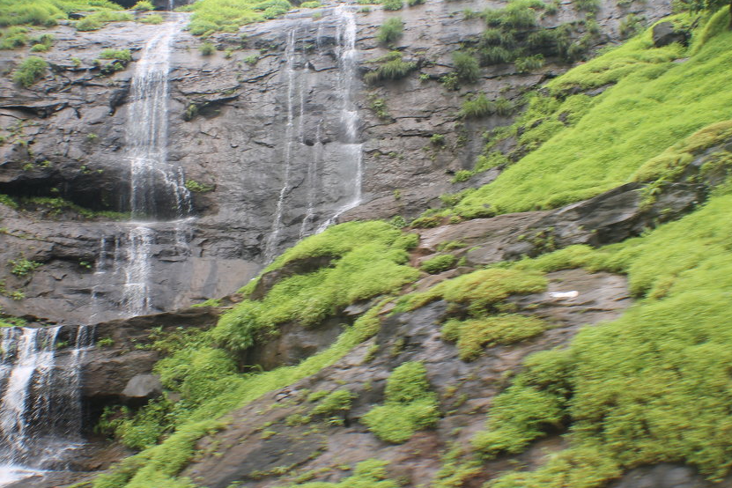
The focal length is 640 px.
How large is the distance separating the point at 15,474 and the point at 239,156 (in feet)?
39.1

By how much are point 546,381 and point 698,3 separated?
36.6 feet

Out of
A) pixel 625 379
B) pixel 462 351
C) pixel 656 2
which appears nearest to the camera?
pixel 625 379

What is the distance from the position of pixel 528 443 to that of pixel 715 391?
1520 mm

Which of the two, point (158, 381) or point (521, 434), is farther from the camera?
point (158, 381)

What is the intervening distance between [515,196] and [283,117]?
1194 centimetres

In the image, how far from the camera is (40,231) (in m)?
18.8

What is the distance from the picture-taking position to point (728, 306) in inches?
206

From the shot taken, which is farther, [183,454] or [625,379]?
[183,454]

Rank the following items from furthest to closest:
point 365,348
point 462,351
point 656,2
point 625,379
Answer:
point 656,2 → point 365,348 → point 462,351 → point 625,379

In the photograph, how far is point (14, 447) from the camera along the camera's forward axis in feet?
43.1

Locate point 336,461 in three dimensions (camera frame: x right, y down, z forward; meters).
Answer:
(-0.31, 2.22, 6.64)

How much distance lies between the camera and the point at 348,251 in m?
12.1

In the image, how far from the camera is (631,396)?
5.16 metres

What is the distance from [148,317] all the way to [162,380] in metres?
2.11

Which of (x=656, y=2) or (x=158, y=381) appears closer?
(x=158, y=381)

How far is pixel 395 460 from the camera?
6193mm

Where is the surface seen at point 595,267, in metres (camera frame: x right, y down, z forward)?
(2.69, 0.26, 7.62)

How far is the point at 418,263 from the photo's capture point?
429 inches

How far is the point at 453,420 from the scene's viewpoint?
6.33 m

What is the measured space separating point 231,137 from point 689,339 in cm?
1850

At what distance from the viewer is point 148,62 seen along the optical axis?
2357cm

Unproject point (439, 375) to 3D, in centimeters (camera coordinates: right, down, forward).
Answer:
(80, 143, 706)
